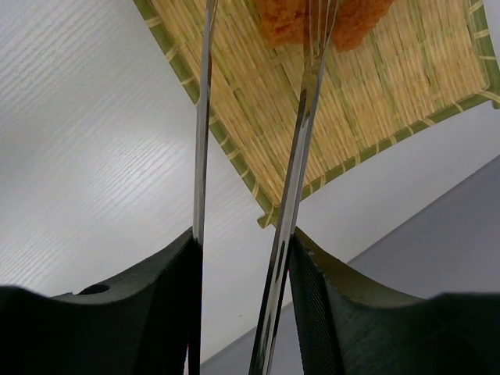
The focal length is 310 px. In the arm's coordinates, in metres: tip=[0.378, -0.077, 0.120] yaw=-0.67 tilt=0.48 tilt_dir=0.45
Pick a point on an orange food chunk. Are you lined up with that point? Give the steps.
Orange food chunk: pixel (281, 19)
Where the gripper would land: (215, 160)
Offset right in the image ≈ 0.037 m
Offset up in the image ≈ 0.096 m
Image right, in the arm's axes = (cos(yaw), sin(yaw)) = (cos(-0.67), sin(-0.67)) = (0.784, -0.621)
Image up, in the arm's axes = (-sin(yaw), cos(yaw)) = (0.621, 0.784)
Move = offset right × image right + offset up × image up = 0.037 × (0.784, -0.621) + 0.096 × (0.621, 0.784) = (0.089, 0.052) m
New position = tip + move = (0.378, -0.077) + (0.089, 0.052) = (0.467, -0.025) m
Length of the move = √(0.089² + 0.052²) = 0.103 m
Lined up (within 0.02 m)? 0.103 ≥ 0.02, so no
